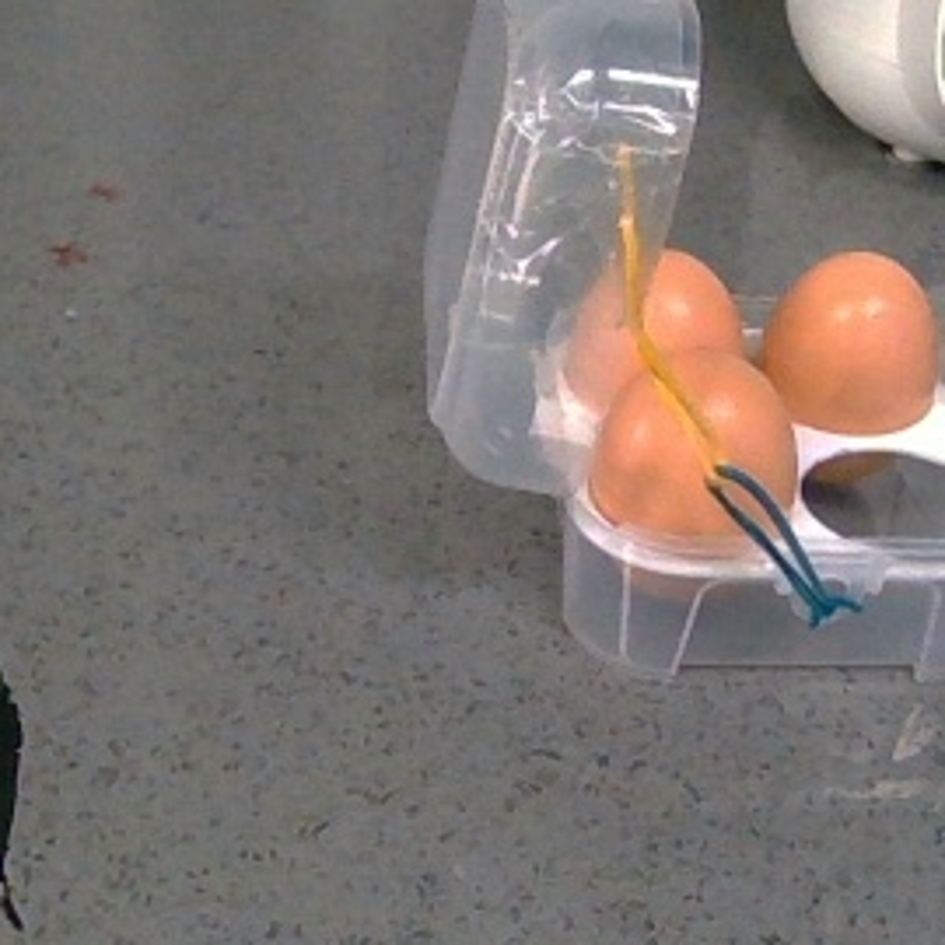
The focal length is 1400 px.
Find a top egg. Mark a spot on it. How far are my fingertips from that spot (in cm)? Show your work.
Where the fingertips would meet: pixel (582, 708), depth ≈ 10.2 cm
Top egg: pixel (855, 348), depth ≈ 31.1 cm
Forward = object depth − fingertip depth = 31.1 − 10.2 = 20.9 cm
Right of the fingertips ≈ 7.9 cm
Down from the fingertips ≈ -3.6 cm
Straight-line distance = √(forward² + right² + down²) = √(20.9² + 7.9² + (-3.6)²) = 22.6 cm
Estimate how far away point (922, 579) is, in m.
0.28
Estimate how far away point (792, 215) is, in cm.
50.8
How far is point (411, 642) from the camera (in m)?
0.30
